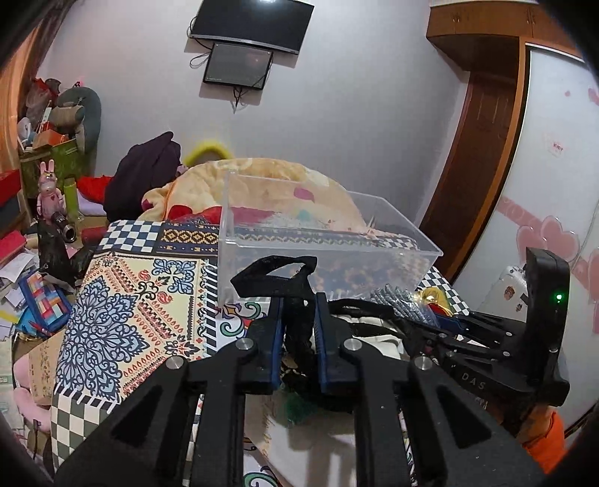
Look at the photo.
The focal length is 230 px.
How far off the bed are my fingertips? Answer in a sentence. The drop is 76 mm.
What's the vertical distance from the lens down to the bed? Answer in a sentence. It's 174 mm up.
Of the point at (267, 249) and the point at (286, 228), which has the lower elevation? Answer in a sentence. The point at (286, 228) is lower.
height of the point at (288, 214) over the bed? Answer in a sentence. It's 21 mm up.
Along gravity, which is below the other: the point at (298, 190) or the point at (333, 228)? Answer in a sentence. It's the point at (333, 228).
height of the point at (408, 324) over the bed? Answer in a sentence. It's 51 mm up.
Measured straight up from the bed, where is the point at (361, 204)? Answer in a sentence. It's 50 mm up.
